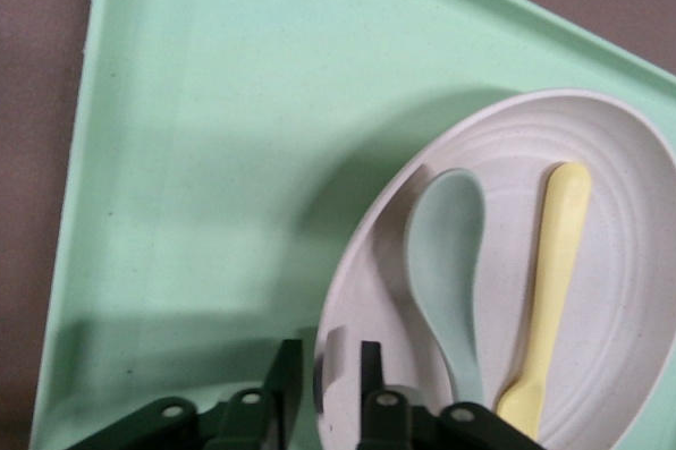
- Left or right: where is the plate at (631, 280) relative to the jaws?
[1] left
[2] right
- [2] right
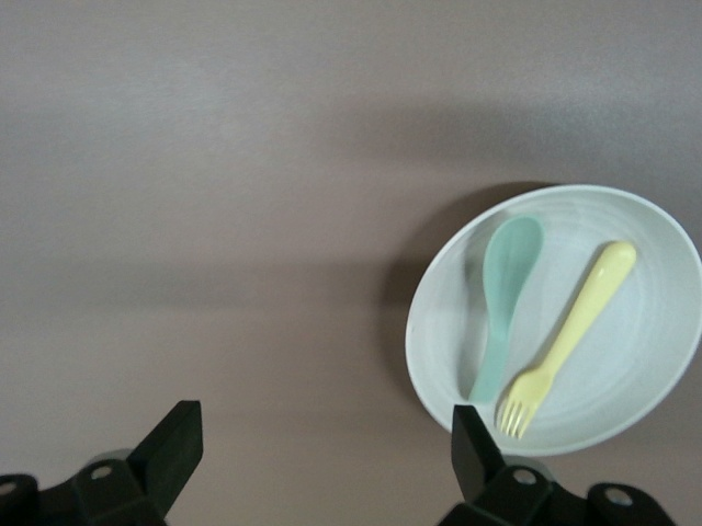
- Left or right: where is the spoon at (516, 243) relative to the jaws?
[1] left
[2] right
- [2] right
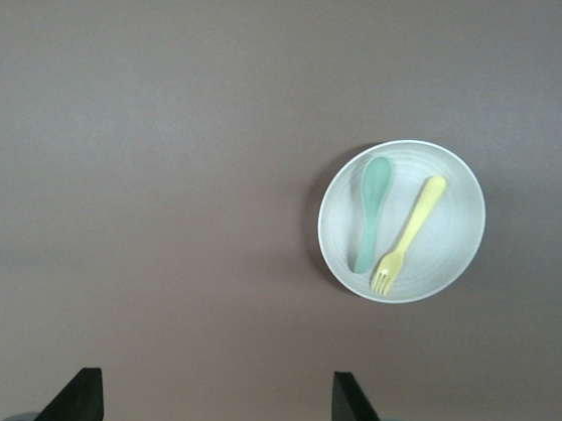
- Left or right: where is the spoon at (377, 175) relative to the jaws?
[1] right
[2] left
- [1] right
